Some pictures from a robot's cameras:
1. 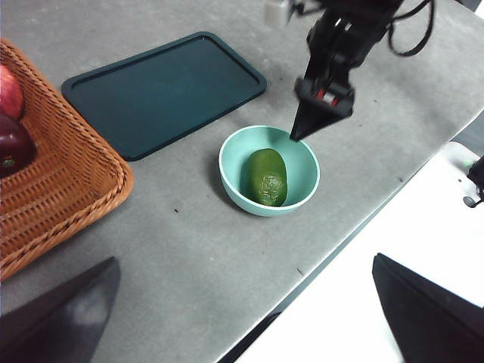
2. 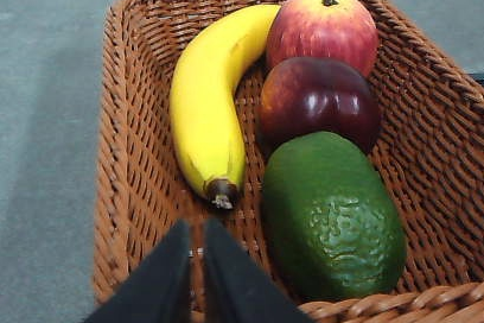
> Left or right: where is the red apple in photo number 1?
left
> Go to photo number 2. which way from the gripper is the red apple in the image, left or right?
right
